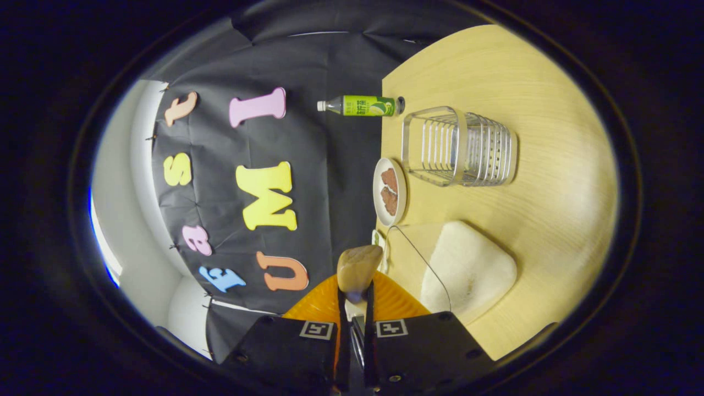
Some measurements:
Now determine: the green bottle at (360,105) or the white rice at (467,269), which is farther from the camera?
The green bottle.
How far does the small plate at (390,191) lie from the point of view of this shot? Use centimeters.
Approx. 50 cm.
what is distance of the point at (223,158) to the camera
Use centimeters.
Approx. 67 cm.
distance camera the point at (276,171)
Use centimeters.
Approx. 74 cm.
